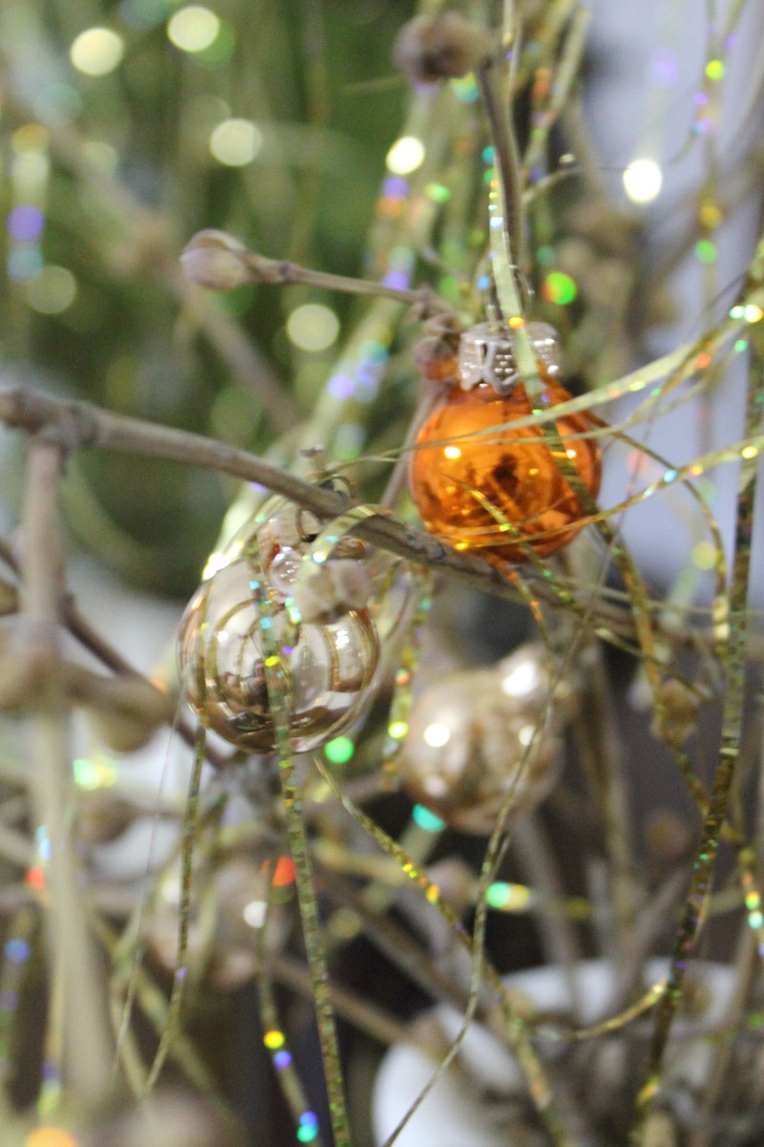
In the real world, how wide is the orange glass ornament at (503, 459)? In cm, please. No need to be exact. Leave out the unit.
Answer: 2
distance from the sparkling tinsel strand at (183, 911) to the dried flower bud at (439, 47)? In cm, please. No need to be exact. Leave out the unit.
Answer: 11
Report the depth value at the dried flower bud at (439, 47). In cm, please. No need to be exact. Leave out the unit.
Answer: 19
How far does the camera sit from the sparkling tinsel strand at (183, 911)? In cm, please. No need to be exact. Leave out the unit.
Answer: 19
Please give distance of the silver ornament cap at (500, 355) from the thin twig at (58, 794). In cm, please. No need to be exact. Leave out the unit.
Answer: 8
